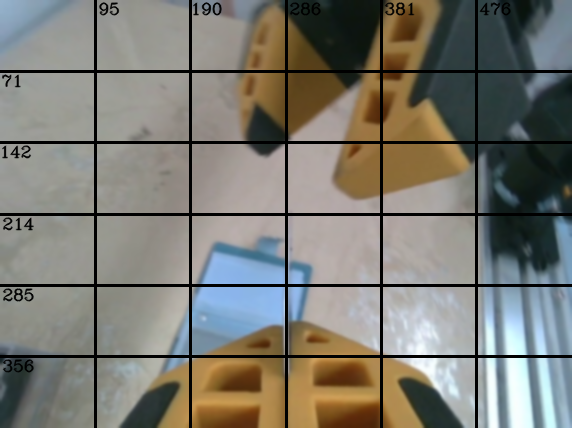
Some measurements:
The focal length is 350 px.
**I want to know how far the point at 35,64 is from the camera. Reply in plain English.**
It's roughly 510 millimeters from the lens.

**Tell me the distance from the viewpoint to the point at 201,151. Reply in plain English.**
It's 439 millimeters away.

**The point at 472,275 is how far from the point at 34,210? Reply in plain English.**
They're about 477 millimeters apart.

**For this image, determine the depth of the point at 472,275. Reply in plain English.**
Close to 370 millimeters.

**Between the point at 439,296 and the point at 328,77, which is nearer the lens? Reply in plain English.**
Closer: the point at 328,77

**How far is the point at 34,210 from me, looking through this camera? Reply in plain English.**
About 373 millimeters.

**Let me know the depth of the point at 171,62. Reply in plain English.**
Somewhere near 537 millimeters.

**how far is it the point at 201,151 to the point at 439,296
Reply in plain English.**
Estimated: 319 millimeters.

